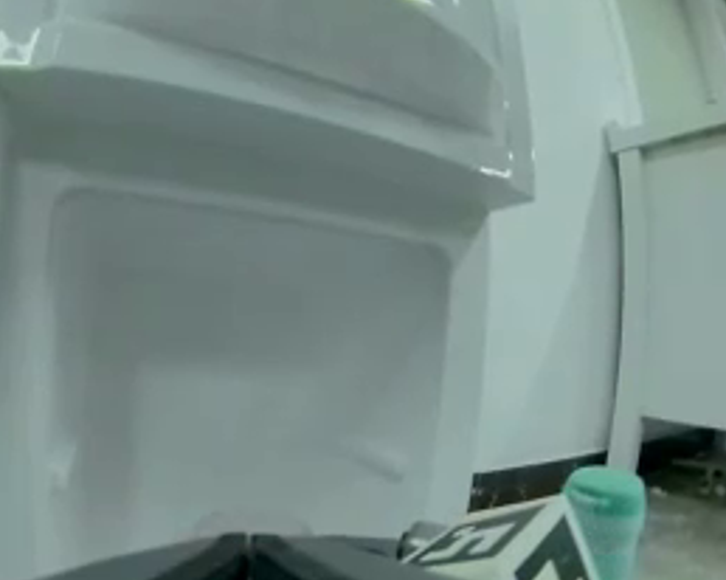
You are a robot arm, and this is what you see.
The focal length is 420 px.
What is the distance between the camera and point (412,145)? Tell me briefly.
20.1cm, roughly.
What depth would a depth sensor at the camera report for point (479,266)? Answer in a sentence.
That's 29.2cm.
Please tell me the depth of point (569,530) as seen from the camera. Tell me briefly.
Approximately 15.3cm.
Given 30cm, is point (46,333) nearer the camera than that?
yes
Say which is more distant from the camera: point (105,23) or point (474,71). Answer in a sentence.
Point (474,71), it's more distant.
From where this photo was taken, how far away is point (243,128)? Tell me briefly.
Maybe 17.5cm.
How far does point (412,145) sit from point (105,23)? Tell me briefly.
Estimated: 14.1cm.
